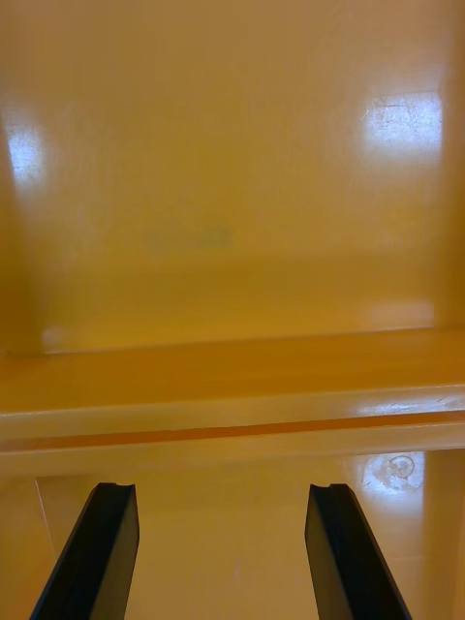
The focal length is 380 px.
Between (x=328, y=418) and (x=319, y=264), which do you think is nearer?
(x=328, y=418)

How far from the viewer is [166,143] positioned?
209 millimetres

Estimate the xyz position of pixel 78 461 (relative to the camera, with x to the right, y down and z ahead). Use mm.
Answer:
(-72, 75, 188)

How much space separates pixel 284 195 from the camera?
216mm

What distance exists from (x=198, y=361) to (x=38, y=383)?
0.290ft

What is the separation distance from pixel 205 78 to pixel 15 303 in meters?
0.171

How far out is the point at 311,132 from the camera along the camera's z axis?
0.207 metres

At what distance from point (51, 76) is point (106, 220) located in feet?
0.257

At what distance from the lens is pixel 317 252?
0.224 meters

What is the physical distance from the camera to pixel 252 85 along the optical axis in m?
0.201

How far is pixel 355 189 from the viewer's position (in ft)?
0.705

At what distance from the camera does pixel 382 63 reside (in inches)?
7.80

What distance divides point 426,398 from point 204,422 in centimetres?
10.5

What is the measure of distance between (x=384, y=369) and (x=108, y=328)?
160 millimetres

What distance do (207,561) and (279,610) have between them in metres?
0.075

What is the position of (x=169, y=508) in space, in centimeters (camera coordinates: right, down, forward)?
(-3.9, 14.2, 27.2)

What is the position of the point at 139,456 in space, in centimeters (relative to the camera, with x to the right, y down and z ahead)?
(-4.1, 7.2, 18.7)

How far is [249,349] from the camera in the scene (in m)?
0.230

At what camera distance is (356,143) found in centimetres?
20.8

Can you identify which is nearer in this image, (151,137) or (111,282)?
(151,137)

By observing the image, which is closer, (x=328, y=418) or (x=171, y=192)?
(x=328, y=418)
